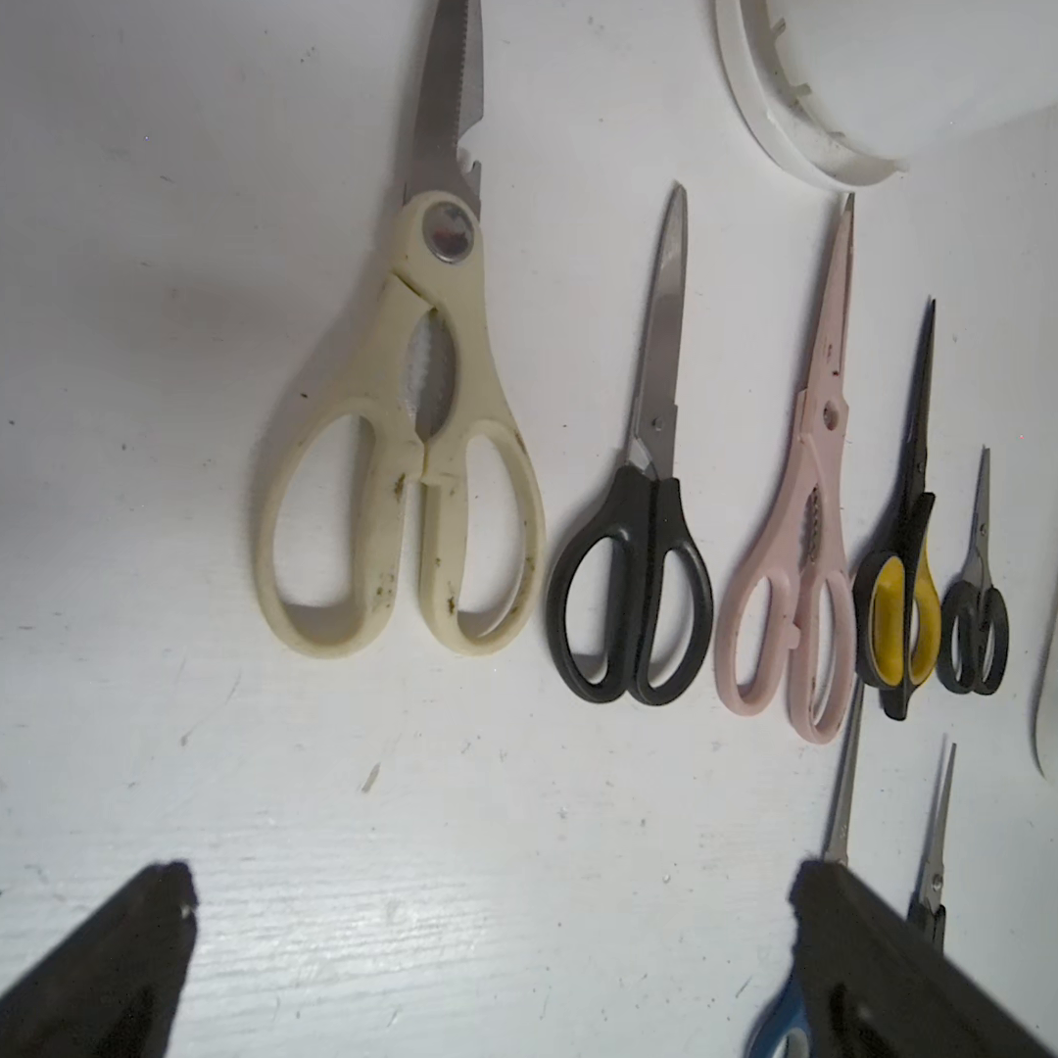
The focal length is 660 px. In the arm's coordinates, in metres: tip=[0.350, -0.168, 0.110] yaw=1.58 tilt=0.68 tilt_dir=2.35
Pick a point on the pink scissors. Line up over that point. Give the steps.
Pink scissors: pixel (796, 559)
Going straight down, the gripper lands at: (315, 711)
Error right in the image ≈ 0.194 m
Error up in the image ≈ 0.031 m
Image right, in the arm's axes = (cos(yaw), sin(yaw)) = (cos(1.58), sin(1.58)) = (-0.009, 1.000)
Image up, in the arm's axes = (-sin(yaw), cos(yaw)) = (-1.000, -0.009)
Move = error right × image right + error up × image up = 0.194 × (-0.009, 1.000) + 0.031 × (-1.000, -0.009) = (-0.033, 0.194) m
Goal = tip + move = (0.350, -0.168) + (-0.033, 0.194) = (0.317, 0.026) m
Length of the move = √((-0.033)² + 0.194²) = 0.197 m
Lined up to begin with (within 0.02 m)? 0.197 ≥ 0.02, so no
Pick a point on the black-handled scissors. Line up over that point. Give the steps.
Black-handled scissors: pixel (973, 657)
Going straight down, the gripper lands at: (315, 711)
Error right in the image ≈ 0.323 m
Error up in the image ≈ -0.019 m (as if seen from straight overhead; perspective puts the point's pixel above the landing spot)
Image right, in the arm's axes = (cos(yaw), sin(yaw)) = (cos(1.58), sin(1.58)) = (-0.009, 1.000)
Image up, in the arm's axes = (-sin(yaw), cos(yaw)) = (-1.000, -0.009)
Move = error right × image right + error up × image up = 0.323 × (-0.009, 1.000) + (-0.019) × (-1.000, -0.009) = (0.016, 0.323) m
Goal = tip + move = (0.350, -0.168) + (0.016, 0.323) = (0.366, 0.155) m
Length of the move = √(0.016² + 0.323²) = 0.323 m
Lined up to begin with (within 0.02 m)? 0.323 ≥ 0.02, so no
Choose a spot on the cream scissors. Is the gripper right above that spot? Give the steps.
Cream scissors: pixel (431, 281)
Going straight down, the gripper lands at: (315, 711)
Error right in the image ≈ 0.029 m
Error up in the image ≈ 0.110 m
Image right, in the arm's axes = (cos(yaw), sin(yaw)) = (cos(1.58), sin(1.58)) = (-0.009, 1.000)
Image up, in the arm's axes = (-sin(yaw), cos(yaw)) = (-1.000, -0.009)
Move = error right × image right + error up × image up = 0.029 × (-0.009, 1.000) + 0.110 × (-1.000, -0.009) = (-0.110, 0.028) m
Goal = tip + move = (0.350, -0.168) + (-0.110, 0.028) = (0.240, -0.140) m
Length of the move = √((-0.110)² + 0.028²) = 0.114 m
Lined up (within 0.02 m)? 0.114 ≥ 0.02, so no
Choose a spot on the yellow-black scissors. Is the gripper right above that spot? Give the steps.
Yellow-black scissors: pixel (894, 592)
Going straight down, the gripper lands at: (315, 711)
Error right in the image ≈ 0.250 m
Error up in the image ≈ 0.017 m
Image right, in the arm's axes = (cos(yaw), sin(yaw)) = (cos(1.58), sin(1.58)) = (-0.009, 1.000)
Image up, in the arm's axes = (-sin(yaw), cos(yaw)) = (-1.000, -0.009)
Move = error right × image right + error up × image up = 0.250 × (-0.009, 1.000) + 0.017 × (-1.000, -0.009) = (-0.019, 0.250) m
Goal = tip + move = (0.350, -0.168) + (-0.019, 0.250) = (0.331, 0.082) m
Length of the move = √((-0.019)² + 0.250²) = 0.251 m
Lined up (within 0.02 m)? 0.251 ≥ 0.02, so no
